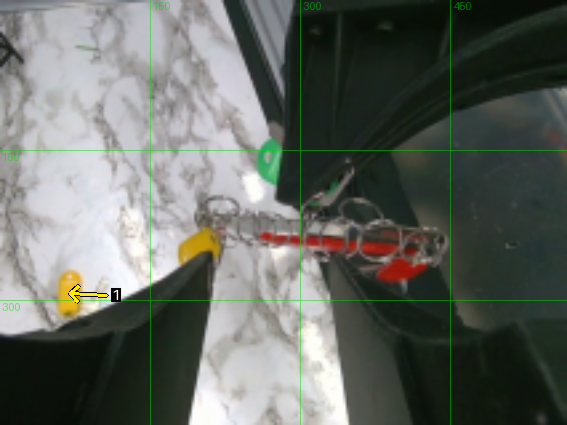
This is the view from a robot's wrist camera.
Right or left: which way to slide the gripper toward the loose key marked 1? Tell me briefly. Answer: It's left for the loose key marked 1.
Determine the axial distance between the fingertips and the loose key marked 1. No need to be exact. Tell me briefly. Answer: 91 millimetres in the pointing direction.
